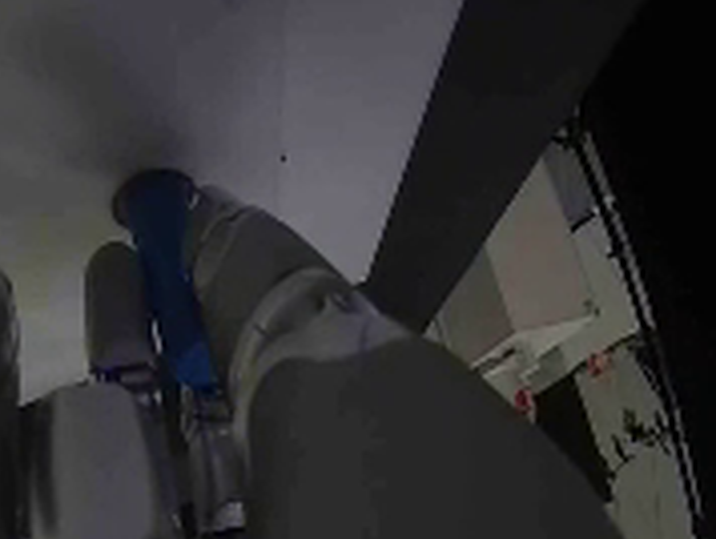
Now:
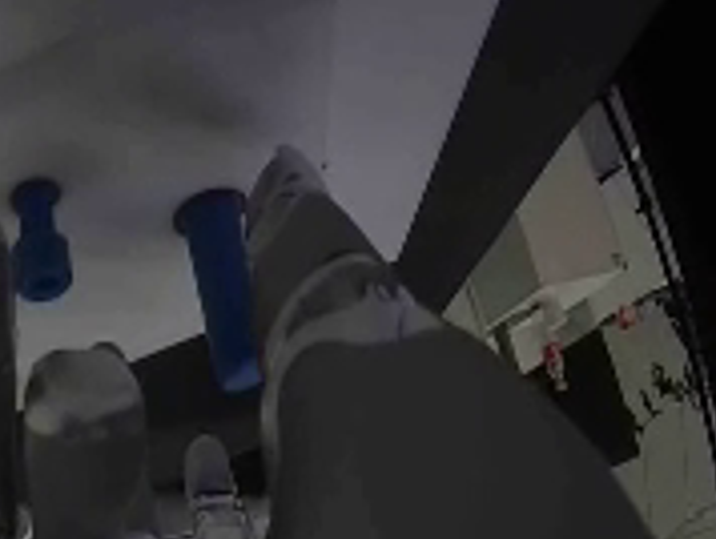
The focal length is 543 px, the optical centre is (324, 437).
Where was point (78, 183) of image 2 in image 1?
[0, 153]
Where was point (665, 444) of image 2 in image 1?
[638, 489]
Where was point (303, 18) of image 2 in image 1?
out of view
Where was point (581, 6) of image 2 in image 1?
out of view
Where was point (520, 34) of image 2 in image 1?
[497, 22]
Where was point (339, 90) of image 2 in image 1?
[297, 70]
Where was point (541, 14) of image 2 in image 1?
out of view
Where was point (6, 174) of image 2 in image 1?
out of view
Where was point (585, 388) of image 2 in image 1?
[556, 433]
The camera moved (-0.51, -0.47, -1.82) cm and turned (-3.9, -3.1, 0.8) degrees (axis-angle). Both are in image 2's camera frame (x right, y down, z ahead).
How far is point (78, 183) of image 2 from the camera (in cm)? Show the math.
In image 1: (0, 153)
Lens distortion: too large to triangulate
Depth ≈ 11.2 cm
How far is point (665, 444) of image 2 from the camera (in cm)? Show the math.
In image 1: (638, 489)
Lens distortion: too large to triangulate
Depth ≈ 286.4 cm
